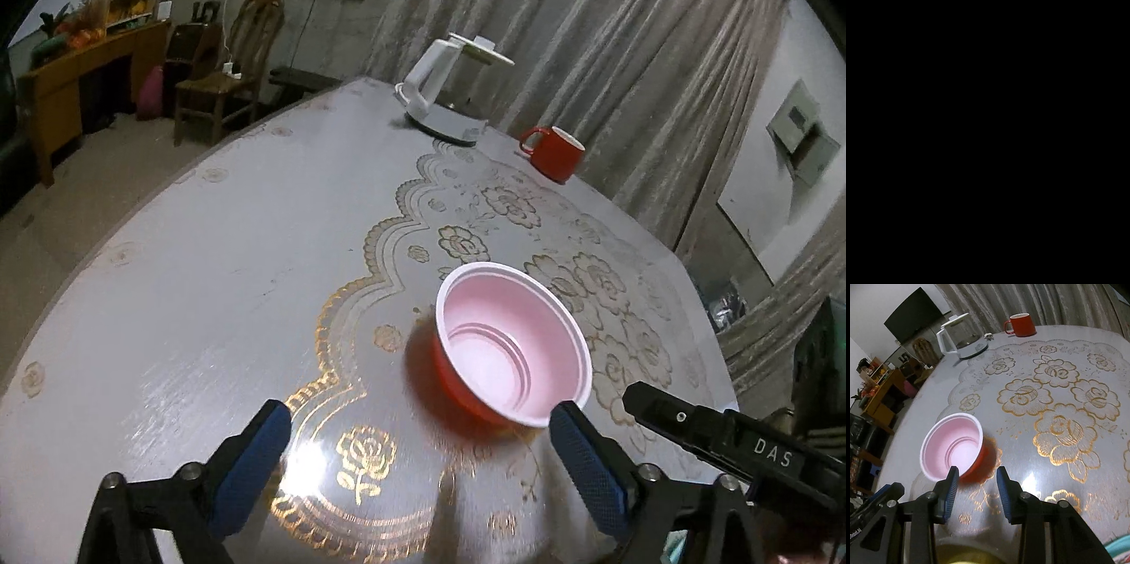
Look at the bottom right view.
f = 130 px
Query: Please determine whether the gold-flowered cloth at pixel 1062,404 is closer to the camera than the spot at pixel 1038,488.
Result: No.
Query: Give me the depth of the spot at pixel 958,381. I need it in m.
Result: 0.391 meters.
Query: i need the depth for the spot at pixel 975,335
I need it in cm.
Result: 43.6 centimeters.
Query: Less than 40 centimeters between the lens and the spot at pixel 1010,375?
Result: Yes.
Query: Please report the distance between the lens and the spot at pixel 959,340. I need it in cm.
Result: 41.9 centimeters.
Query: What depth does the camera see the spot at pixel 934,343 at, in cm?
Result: 174.6 centimeters.
